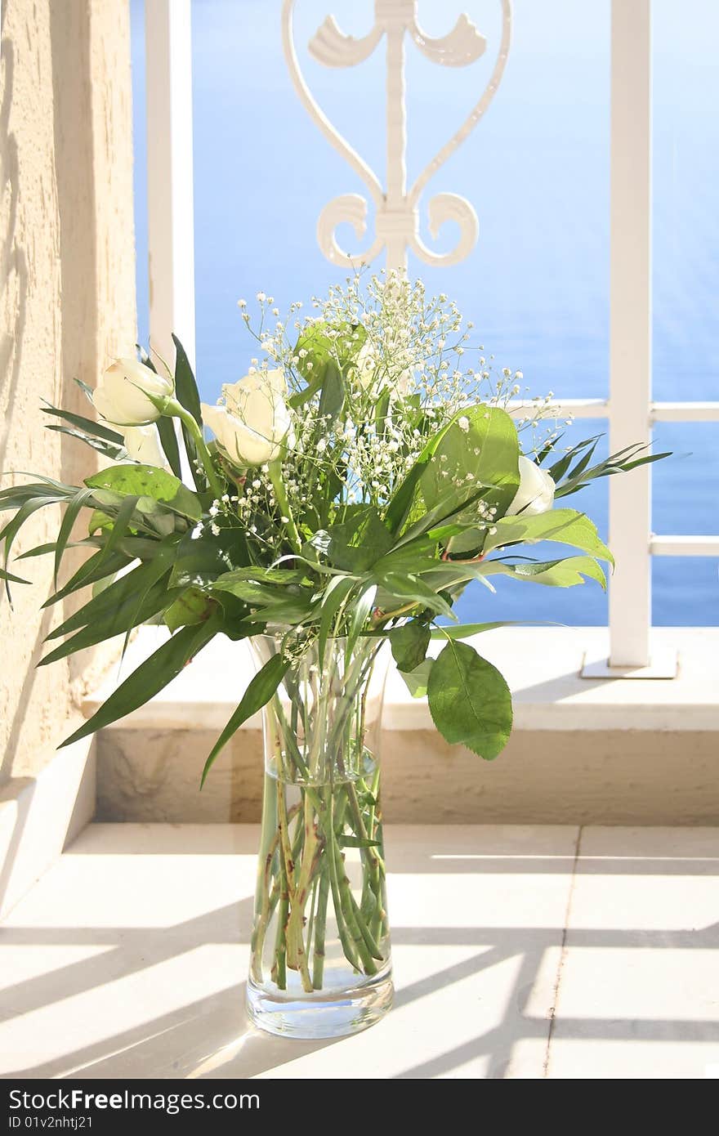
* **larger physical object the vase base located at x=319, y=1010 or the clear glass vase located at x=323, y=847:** clear glass vase
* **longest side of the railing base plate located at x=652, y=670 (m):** 0.09
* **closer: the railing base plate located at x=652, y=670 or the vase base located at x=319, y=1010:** vase base
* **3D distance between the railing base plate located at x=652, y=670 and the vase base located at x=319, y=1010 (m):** 0.61
